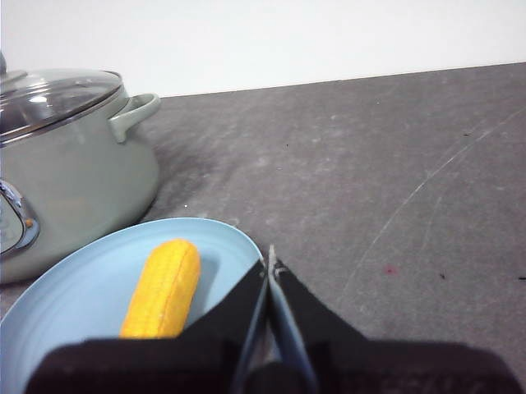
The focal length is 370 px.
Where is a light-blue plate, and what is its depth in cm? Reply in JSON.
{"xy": [77, 301], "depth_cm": 31.2}
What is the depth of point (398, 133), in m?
0.500
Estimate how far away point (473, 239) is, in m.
0.307
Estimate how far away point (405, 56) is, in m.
0.695
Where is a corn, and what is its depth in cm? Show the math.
Location: (161, 299)
Edges: (137, 283), (190, 301)
Size in the image = √((190 − 137)² + (301 − 283)²) = 56 px
Physical size ≈ 4.0 cm
Distance = focal length × physical size / size in the image = 370 × 4.0 / 56 = 26.4 cm
